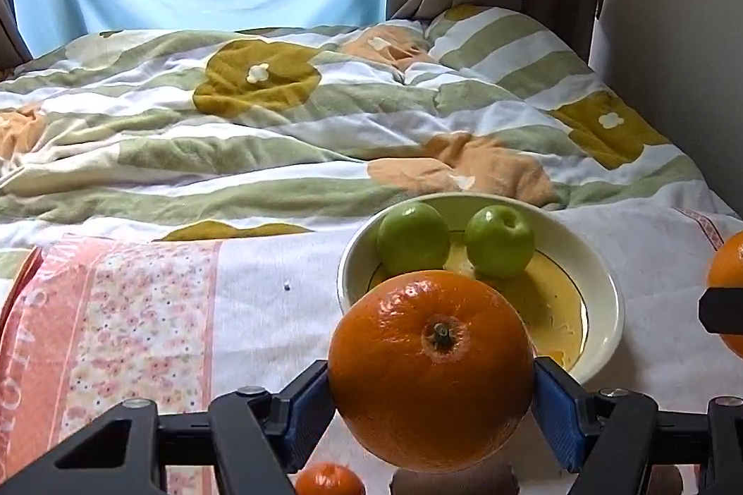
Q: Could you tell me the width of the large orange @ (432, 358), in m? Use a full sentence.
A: From the image, the width of the large orange @ (432, 358) is estimated at 0.052 m.
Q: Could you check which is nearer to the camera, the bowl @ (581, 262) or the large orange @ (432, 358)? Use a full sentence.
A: Of the bowl @ (581, 262) and the large orange @ (432, 358), the lower depth value goes to the large orange.
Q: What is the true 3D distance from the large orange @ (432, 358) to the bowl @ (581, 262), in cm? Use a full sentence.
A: As the crow flies, the large orange @ (432, 358) to the bowl @ (581, 262) is 30.3 cm.
